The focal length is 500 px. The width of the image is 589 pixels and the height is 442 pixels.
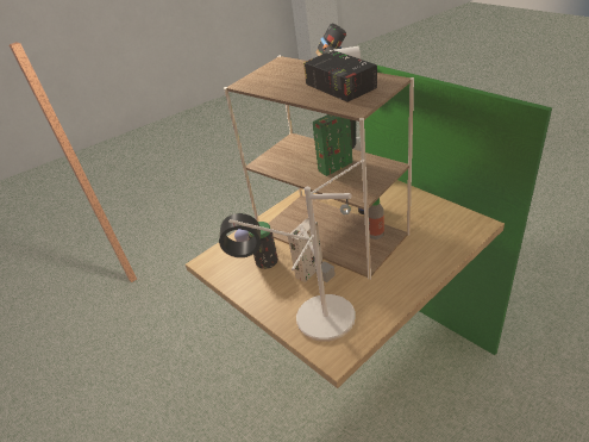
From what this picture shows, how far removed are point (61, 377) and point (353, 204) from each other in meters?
1.779

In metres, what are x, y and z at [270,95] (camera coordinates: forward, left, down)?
(1.271, 0.058, -0.311)

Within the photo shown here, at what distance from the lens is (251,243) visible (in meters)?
1.187

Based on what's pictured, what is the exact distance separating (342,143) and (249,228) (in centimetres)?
41.2

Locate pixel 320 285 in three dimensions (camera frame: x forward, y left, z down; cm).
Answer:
(123.1, -6.7, 16.1)

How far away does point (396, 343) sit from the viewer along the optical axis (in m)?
2.174

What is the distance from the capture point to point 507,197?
1618mm

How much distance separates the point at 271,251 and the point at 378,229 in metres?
0.333

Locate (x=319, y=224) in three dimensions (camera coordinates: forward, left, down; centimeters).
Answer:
(162.8, -8.4, 1.2)

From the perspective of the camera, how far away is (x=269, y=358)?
221.0 centimetres

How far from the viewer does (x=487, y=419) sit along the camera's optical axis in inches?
72.25

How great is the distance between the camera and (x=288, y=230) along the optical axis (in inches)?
64.01

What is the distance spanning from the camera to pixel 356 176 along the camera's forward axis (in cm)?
137.6

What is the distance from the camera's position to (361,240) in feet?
5.048

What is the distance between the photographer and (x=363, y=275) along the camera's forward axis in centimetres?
142.4
